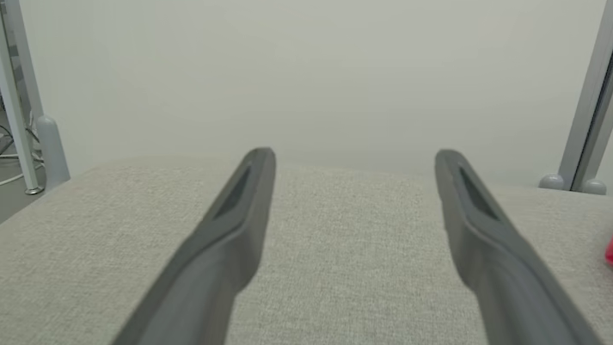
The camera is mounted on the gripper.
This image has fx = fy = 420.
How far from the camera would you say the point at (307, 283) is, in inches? 11.5in from the camera.
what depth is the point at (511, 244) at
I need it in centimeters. Depth: 7.1cm.
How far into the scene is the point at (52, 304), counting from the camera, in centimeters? Around 29.2cm.
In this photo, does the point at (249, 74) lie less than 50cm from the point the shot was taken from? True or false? false
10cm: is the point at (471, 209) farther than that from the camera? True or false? false
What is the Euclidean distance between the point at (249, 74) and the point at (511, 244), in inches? Roughly 27.1in.
